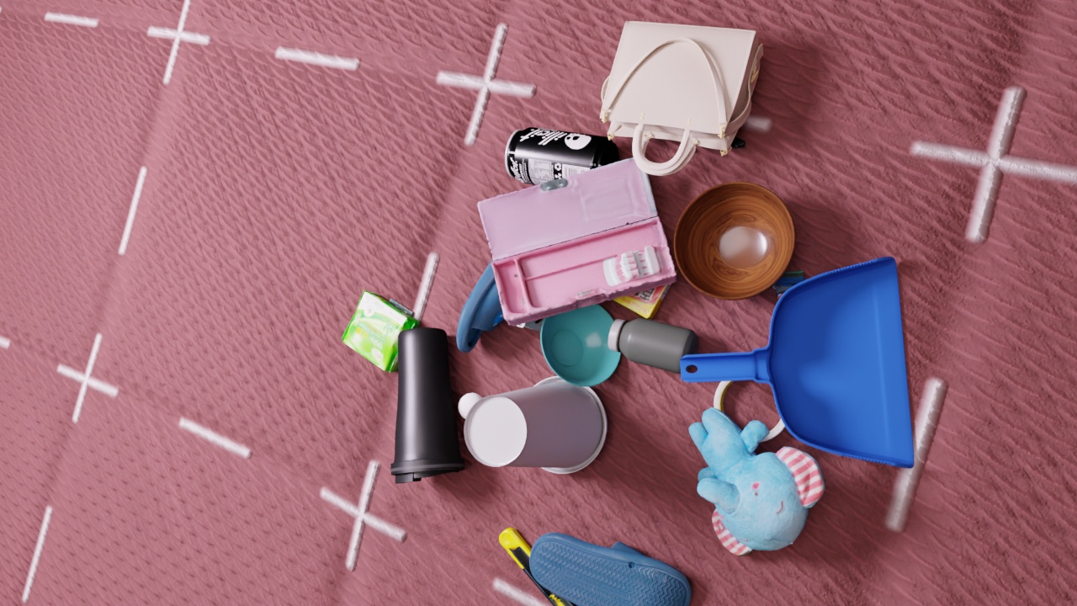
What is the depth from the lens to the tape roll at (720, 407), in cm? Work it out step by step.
Edges: (716, 387), (779, 434)
Real span across the view ≈ 9.9 cm
Apparent span = sqrt((779 - 716)^2 + (434 - 387)^2) = 79 px
Focal length ≈ 770 px
Distance = focal length * real span / apparent span = 770 * 9.9 / 79 = 96.5 cm
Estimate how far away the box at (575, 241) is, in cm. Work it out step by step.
Edges: (491, 268), (661, 221)
Real span across the view ≈ 23.2 cm
Apparent span = sqrt((661 - 491)^2 + (268 - 221)^2) = 176 px
Distance = focal length * real span / apparent span = 770 * 23.2 / 176 = 101.5 cm
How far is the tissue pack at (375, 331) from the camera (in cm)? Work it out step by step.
Edges: (394, 301), (366, 359)
Real span across the view ≈ 10.2 cm
Apparent span = sqrt((394 - 366)^2 + (359 - 301)^2) = 64 px
Distance = focal length * real span / apparent span = 770 * 10.2 / 64 = 122.7 cm
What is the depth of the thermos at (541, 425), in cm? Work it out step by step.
Edges: (463, 425), (607, 425)
Real span across the view ≈ 18.3 cm
Apparent span = 607 - 463 = 144 px
Distance = focal length * real span / apparent span = 770 * 18.3 / 144 = 97.9 cm
